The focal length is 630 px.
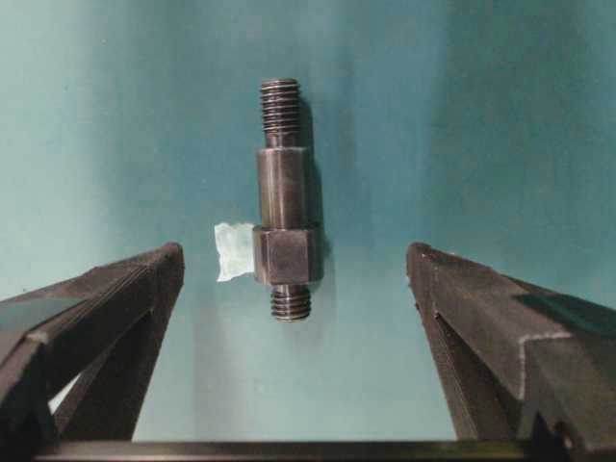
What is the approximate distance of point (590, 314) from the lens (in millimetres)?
95

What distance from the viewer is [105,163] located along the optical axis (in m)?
0.179

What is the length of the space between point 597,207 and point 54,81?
0.162 m

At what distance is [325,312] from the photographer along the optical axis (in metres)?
0.192

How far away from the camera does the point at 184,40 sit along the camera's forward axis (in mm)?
172

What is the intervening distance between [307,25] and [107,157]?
6.8 cm

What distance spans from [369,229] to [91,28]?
0.315 feet

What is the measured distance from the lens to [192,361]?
0.193 metres

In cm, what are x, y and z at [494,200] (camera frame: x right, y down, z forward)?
(5.7, -1.2, 18.6)

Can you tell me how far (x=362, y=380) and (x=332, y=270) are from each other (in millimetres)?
37

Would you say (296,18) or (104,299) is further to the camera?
(296,18)

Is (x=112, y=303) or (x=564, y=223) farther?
(x=564, y=223)

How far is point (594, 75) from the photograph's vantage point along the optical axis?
18.0 centimetres

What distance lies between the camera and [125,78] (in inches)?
6.85

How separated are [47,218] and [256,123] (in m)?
0.066

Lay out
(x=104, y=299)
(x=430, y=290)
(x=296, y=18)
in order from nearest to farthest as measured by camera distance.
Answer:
(x=104, y=299) < (x=430, y=290) < (x=296, y=18)

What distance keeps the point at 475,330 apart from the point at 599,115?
0.108 m

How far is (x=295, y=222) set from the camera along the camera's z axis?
17.2 cm

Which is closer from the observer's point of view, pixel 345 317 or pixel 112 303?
pixel 112 303

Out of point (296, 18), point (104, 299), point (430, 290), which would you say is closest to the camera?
point (104, 299)

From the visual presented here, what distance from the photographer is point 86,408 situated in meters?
0.114

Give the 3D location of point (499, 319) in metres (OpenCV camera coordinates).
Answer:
(0.030, 0.012, 0.096)

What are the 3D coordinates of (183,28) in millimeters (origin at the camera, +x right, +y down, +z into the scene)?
(-33, -58, 172)
